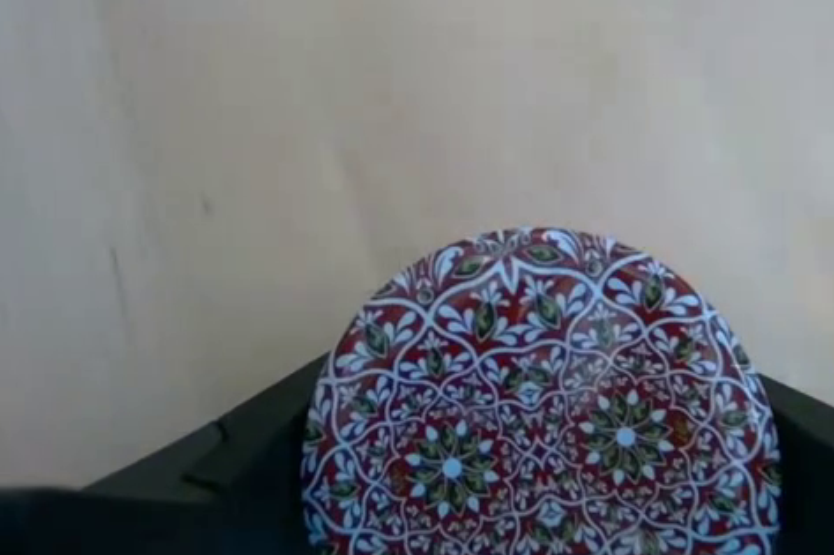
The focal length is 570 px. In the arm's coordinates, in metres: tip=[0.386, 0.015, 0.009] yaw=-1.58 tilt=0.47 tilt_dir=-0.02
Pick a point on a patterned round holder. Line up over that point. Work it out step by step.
Patterned round holder: pixel (542, 413)
Spot straight below the gripper: (529, 376)
Gap right in the image ≈ -0.002 m
Gap up in the image ≈ -0.003 m
Image right, in the arm's axes = (cos(yaw), sin(yaw)) = (cos(-1.58), sin(-1.58)) = (-0.009, -1.000)
Image up, in the arm's axes = (-sin(yaw), cos(yaw)) = (1.000, -0.009)
Move = gap right × image right + gap up × image up = -0.002 × (-0.009, -1.000) + (-0.003) × (1.000, -0.009) = (-0.003, 0.002) m
Target = tip + move = (0.386, 0.015) + (-0.003, 0.002) = (0.383, 0.017) m
Distance to move = √((-0.003)² + 0.002²) = 0.004 m
Lined up already (within 0.02 m)? 0.004 < 0.02, so yes
